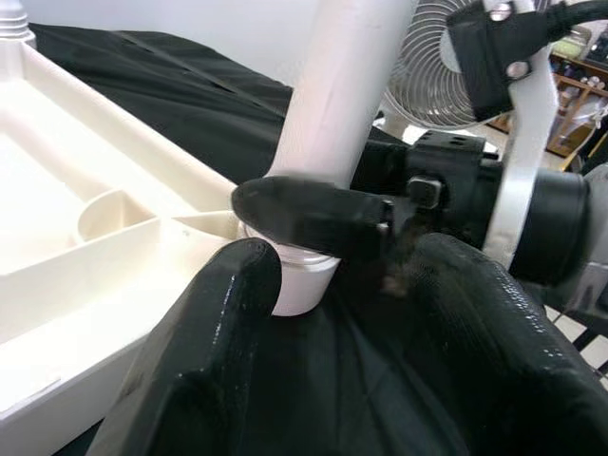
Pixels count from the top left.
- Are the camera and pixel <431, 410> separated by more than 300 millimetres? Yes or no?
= No
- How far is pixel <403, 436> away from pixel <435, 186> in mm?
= 102
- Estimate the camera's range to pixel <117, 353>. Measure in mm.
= 119
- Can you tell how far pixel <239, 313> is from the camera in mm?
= 67
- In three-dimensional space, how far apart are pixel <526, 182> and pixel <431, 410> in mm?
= 107
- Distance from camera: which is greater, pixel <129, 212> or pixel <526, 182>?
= pixel <129, 212>
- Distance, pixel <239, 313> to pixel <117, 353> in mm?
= 74
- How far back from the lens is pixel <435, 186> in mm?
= 143
